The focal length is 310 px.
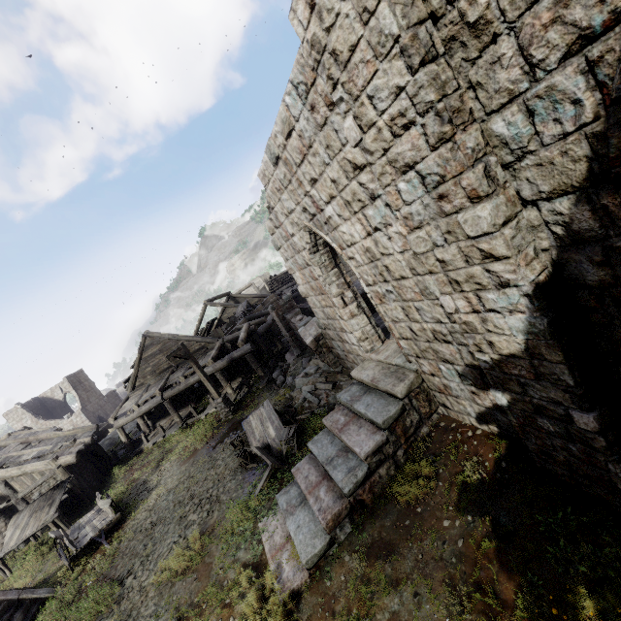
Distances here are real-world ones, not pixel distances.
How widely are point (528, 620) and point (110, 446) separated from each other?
105ft

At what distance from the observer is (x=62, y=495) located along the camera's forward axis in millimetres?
16188

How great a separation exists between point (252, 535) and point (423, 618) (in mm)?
4776

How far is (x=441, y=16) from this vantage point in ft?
9.04

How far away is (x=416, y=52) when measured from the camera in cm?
279

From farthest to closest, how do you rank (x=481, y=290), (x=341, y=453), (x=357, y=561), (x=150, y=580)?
1. (x=150, y=580)
2. (x=341, y=453)
3. (x=357, y=561)
4. (x=481, y=290)

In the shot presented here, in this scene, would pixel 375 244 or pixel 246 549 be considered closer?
pixel 375 244

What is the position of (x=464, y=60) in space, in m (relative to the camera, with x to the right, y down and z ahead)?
(1.39, -2.26, 2.80)

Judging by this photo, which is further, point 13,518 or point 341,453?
point 13,518

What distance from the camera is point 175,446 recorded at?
17.9 meters

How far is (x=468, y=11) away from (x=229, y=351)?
20.3 meters

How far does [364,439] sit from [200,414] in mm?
15613

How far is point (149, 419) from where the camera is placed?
2300cm

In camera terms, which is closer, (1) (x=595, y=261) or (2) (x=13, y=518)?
(1) (x=595, y=261)

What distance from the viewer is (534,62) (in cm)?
242

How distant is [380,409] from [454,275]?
4.26 m

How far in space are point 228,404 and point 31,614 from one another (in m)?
9.55

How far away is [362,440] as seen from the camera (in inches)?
279

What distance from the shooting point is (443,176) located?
3.24 m

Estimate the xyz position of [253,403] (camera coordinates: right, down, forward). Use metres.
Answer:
(-3.05, 4.98, 16.70)

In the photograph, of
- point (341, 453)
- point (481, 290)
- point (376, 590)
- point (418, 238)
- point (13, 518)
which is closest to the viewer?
point (481, 290)

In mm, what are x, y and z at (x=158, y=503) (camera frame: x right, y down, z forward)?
(-6209, 7875, 12695)

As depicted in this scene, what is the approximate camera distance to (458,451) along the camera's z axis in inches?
249
